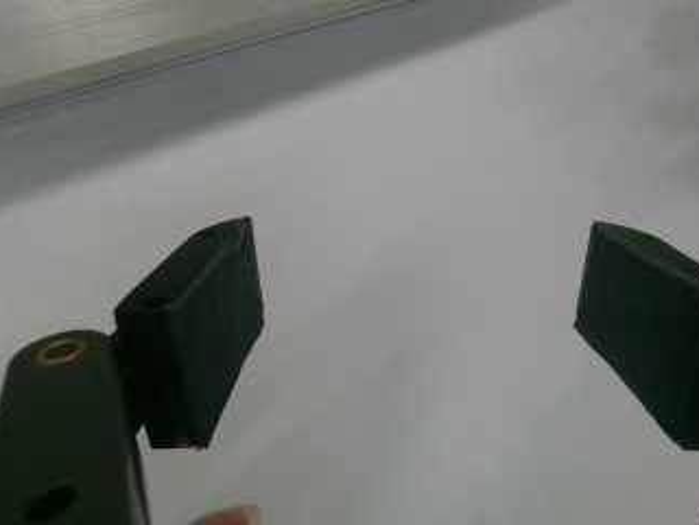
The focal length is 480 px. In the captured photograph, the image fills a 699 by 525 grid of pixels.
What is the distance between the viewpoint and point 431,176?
23.2 cm

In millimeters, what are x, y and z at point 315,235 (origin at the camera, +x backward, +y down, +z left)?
(-204, -12, 14)

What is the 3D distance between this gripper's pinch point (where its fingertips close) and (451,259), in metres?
0.106

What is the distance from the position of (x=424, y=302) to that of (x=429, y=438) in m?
0.054

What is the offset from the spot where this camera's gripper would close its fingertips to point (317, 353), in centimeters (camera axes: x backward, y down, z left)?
(-7.0, 3.8, 2.5)

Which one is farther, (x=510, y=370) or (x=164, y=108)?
(x=164, y=108)

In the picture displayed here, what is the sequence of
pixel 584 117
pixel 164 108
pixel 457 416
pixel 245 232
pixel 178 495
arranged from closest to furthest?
pixel 245 232 < pixel 178 495 < pixel 457 416 < pixel 164 108 < pixel 584 117

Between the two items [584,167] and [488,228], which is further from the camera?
[584,167]

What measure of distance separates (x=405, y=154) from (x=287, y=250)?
0.270 ft

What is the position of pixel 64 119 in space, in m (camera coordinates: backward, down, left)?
(-0.216, -0.062, 0.123)

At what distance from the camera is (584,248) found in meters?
0.223

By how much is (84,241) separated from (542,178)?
0.213m

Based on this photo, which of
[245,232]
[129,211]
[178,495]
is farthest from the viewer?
[129,211]

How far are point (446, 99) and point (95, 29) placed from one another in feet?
0.580

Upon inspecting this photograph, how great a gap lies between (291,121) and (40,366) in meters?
0.185

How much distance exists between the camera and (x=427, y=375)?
179mm

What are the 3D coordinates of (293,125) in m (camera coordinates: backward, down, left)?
(-0.235, -0.067, 0.027)

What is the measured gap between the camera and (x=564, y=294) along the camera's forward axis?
0.207 metres

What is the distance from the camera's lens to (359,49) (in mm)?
273

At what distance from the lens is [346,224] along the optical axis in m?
0.210

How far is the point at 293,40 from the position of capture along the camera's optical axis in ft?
0.879

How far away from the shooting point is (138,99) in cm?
22.8

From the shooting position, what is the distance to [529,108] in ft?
0.887

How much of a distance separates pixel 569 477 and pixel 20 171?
0.794 ft

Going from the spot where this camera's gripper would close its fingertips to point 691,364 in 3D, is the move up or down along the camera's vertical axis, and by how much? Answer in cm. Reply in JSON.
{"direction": "down", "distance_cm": 2.1}

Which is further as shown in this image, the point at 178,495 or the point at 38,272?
the point at 38,272

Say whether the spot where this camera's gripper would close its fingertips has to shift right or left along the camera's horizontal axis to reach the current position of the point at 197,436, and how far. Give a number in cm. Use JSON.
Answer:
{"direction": "left", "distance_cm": 3.9}
